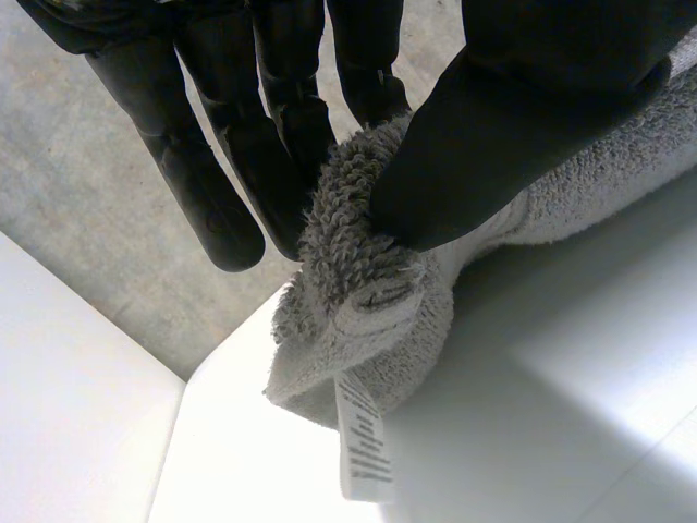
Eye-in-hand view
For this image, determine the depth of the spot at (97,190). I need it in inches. 22.6in.
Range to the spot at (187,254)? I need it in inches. 24.3in.
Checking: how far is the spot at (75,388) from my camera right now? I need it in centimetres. 45.0cm.
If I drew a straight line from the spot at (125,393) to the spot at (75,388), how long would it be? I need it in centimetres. 6.5cm.
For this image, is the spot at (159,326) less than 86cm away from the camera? Yep.
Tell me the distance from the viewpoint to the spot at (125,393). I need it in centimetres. 50.6cm.
